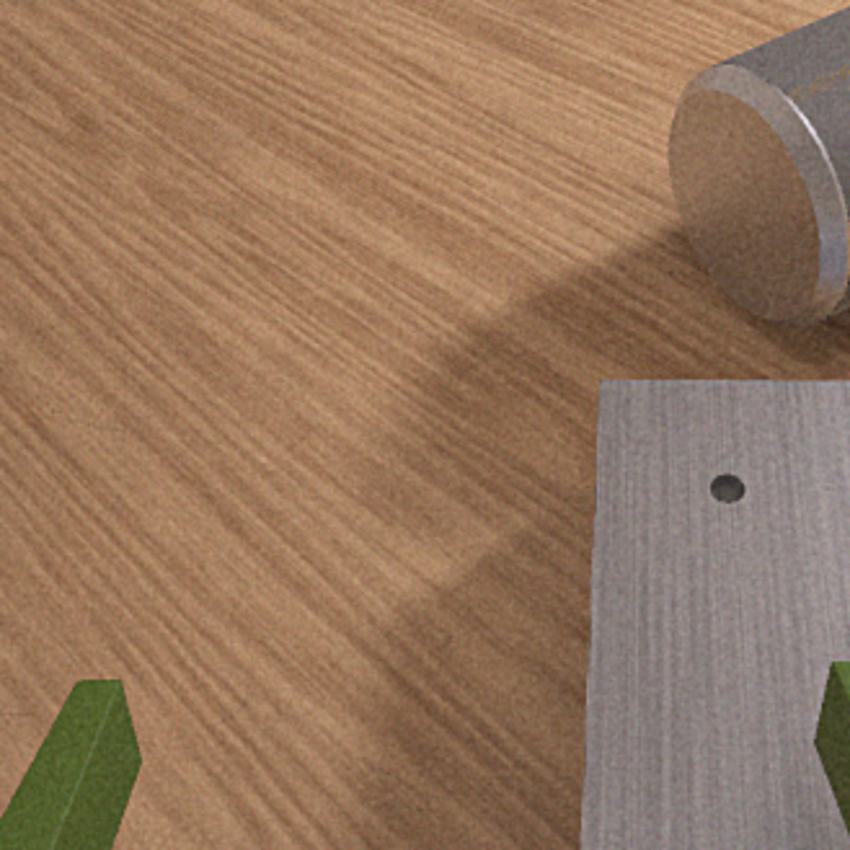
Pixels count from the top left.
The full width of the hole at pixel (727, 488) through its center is 0.7 cm.
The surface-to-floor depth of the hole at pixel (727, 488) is 0.4 cm.
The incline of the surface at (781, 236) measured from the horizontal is 90 deg.
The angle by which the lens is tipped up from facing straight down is 39 deg.
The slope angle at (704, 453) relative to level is 0 deg.
